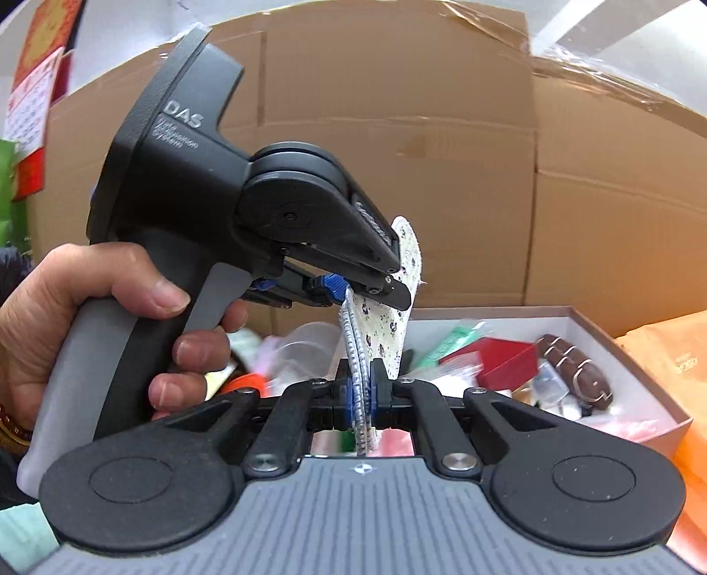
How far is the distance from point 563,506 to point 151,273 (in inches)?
5.05

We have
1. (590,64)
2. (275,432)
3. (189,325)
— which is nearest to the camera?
(275,432)

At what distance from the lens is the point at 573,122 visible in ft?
1.079

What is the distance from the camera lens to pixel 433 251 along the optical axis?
1.312ft

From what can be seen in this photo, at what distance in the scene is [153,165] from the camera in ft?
0.278

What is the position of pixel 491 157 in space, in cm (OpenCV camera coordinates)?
(15.7, -15.8, 35.8)

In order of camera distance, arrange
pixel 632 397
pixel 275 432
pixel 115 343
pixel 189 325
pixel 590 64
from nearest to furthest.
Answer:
pixel 275 432, pixel 115 343, pixel 189 325, pixel 632 397, pixel 590 64

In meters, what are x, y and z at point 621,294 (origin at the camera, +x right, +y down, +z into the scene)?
(0.393, 0.012, 0.386)

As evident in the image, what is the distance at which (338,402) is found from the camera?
0.095 meters

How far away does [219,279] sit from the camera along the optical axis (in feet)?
0.413

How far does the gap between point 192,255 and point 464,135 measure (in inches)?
13.66

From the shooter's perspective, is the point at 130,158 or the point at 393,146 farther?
the point at 393,146

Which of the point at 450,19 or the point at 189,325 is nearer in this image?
the point at 189,325

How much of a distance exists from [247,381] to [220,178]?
0.323 m

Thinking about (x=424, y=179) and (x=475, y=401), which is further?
(x=424, y=179)

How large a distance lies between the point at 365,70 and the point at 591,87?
1.030 ft

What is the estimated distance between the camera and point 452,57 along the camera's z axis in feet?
1.046

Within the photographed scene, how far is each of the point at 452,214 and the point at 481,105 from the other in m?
0.144

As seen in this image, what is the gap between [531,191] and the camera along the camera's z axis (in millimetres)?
366

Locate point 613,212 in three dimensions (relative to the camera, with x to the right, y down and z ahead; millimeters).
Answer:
(353, -105, 355)

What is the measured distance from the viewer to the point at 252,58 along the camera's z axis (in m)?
0.334

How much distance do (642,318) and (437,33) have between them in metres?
0.520

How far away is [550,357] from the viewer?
0.324 m
